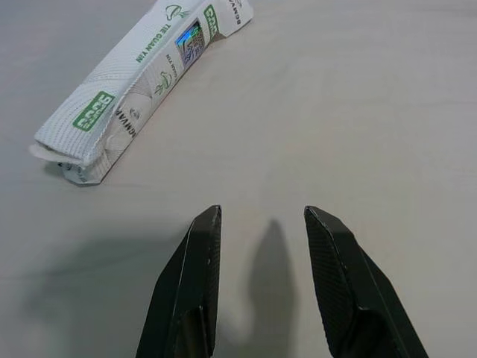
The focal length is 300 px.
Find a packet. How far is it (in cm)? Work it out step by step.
Position in the image: (142, 89)
Endpoints: (111, 50), (163, 99)
Apparent size = √((163 - 111)² + (99 - 50)²) = 71 px
Actual size ≈ 4.1 cm
Distance from the camera = focal length × actual size / apparent size = 300 × 4.1 / 71 = 17.3 cm
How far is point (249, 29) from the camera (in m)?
0.221
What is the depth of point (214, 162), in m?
0.166
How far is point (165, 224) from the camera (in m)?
0.149
